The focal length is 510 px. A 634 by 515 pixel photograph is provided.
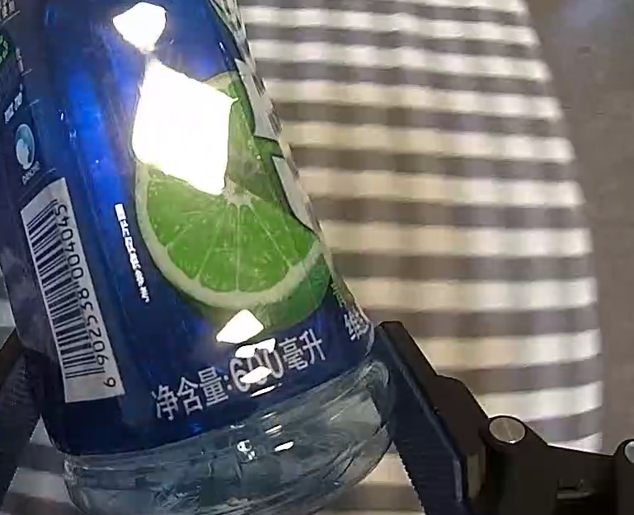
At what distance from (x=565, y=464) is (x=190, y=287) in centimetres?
7.2

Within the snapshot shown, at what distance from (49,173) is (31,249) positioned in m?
0.015

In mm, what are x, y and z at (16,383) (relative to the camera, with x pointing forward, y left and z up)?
(82, 55, -26)

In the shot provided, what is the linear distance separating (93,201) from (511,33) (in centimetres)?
19.9

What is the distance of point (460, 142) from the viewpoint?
18.5 centimetres

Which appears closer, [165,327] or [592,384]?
[165,327]

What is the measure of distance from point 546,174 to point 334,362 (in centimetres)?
13.8

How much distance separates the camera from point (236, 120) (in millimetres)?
91

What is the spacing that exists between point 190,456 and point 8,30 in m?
0.091

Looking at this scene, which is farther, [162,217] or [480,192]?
[480,192]

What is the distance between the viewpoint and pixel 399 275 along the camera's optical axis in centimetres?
16.9

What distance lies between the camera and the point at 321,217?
172 mm

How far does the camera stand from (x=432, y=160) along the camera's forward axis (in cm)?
18.2

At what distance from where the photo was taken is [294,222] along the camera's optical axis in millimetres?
94

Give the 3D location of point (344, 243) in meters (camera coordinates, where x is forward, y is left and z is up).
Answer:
(0.171, -0.009, 0.005)

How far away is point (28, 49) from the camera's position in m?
0.082

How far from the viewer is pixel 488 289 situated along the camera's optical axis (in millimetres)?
171

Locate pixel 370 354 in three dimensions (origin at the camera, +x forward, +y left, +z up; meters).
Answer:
(0.099, -0.011, -0.019)

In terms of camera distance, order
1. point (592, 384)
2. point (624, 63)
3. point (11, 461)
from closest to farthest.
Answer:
point (11, 461), point (592, 384), point (624, 63)

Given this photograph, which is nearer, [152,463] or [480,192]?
[152,463]

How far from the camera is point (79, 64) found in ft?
0.268

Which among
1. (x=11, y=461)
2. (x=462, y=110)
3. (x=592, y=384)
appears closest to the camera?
(x=11, y=461)

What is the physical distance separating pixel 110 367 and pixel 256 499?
0.034 m
